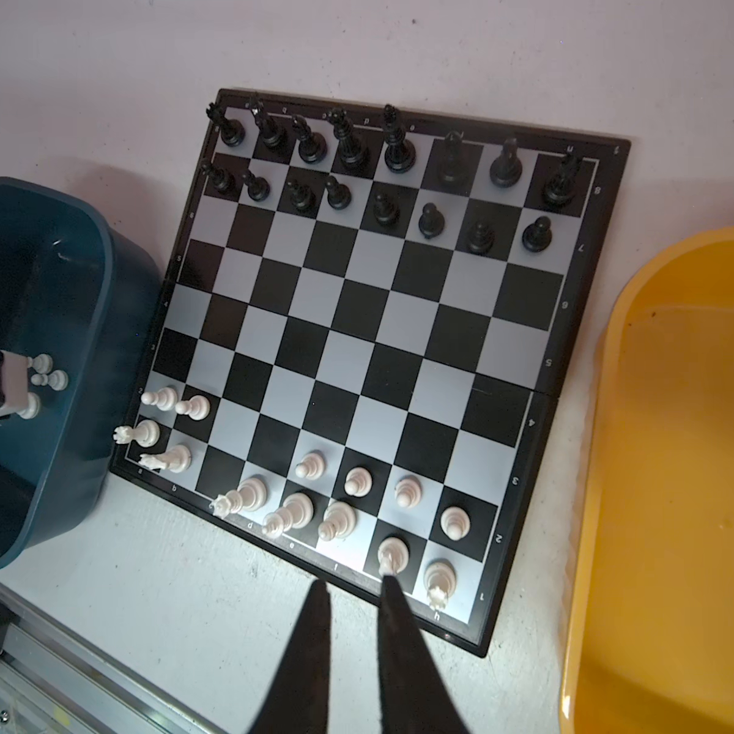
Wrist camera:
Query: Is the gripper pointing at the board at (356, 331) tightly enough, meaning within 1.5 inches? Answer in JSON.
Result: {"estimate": true}
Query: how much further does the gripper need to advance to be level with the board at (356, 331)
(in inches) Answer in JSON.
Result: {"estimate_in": 7.3}
